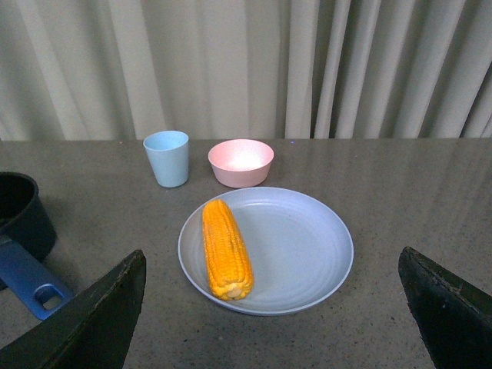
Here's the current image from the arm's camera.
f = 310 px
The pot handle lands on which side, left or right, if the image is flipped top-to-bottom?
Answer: Left
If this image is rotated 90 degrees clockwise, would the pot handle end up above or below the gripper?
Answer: Above
